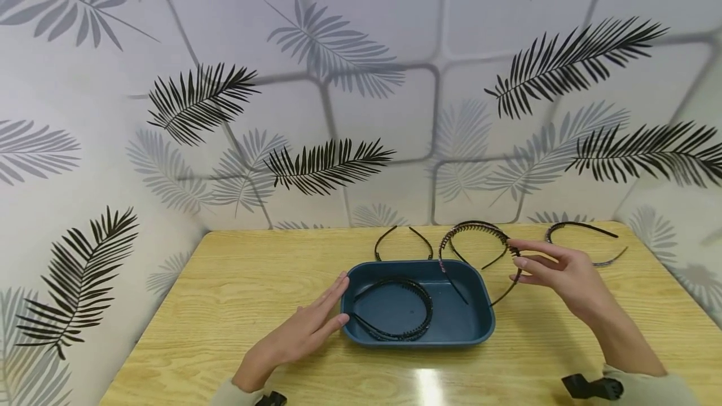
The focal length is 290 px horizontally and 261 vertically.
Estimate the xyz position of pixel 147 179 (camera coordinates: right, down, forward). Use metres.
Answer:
(-0.425, -0.054, 0.585)

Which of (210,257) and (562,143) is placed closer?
(562,143)

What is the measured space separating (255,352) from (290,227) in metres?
0.362

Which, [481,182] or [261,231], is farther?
[261,231]

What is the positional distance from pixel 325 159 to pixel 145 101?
332 mm

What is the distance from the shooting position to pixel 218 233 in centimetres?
76.0

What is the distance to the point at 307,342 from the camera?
0.429 meters

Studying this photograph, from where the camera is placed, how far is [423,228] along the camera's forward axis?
2.262 feet

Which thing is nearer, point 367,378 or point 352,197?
point 367,378

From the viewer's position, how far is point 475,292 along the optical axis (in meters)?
0.531

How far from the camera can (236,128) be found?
1.801 ft

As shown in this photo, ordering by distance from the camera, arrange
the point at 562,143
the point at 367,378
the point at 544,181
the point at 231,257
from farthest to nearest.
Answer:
1. the point at 231,257
2. the point at 544,181
3. the point at 562,143
4. the point at 367,378

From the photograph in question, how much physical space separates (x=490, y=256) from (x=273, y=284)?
45.6 centimetres

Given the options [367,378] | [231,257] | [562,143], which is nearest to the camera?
[367,378]

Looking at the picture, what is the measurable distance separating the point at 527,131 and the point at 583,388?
1.423ft

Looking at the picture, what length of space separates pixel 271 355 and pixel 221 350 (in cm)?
17.0

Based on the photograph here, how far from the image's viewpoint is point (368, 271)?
572 millimetres

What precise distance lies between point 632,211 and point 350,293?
613 millimetres

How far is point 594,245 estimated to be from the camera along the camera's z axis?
60.2cm

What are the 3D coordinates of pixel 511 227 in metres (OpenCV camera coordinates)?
(0.351, 0.062, 0.674)

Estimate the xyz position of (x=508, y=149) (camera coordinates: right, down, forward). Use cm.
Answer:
(28.3, -11.4, 55.5)

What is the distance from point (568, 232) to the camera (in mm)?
632

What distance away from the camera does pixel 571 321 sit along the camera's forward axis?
1.608 feet
